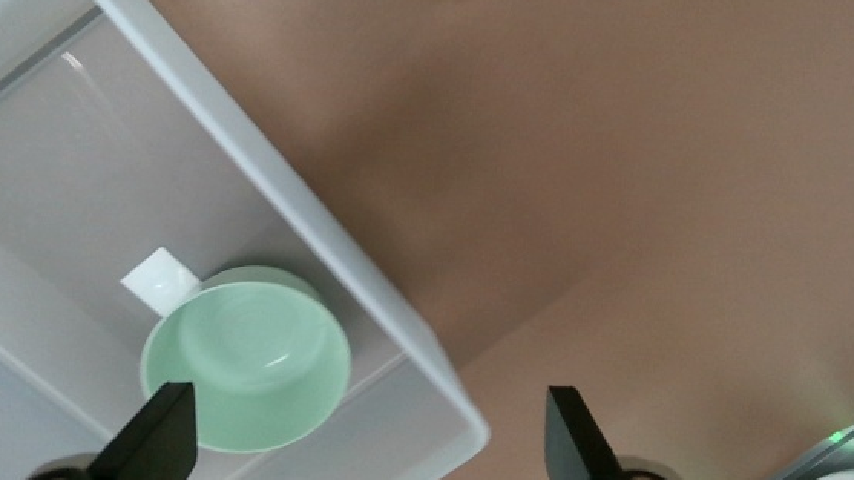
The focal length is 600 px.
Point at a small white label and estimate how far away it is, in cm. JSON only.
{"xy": [158, 279], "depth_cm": 37.6}
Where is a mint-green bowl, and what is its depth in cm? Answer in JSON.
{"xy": [258, 344], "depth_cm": 40.2}
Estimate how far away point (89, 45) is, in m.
0.327
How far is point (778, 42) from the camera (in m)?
0.404
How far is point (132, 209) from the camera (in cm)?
35.9
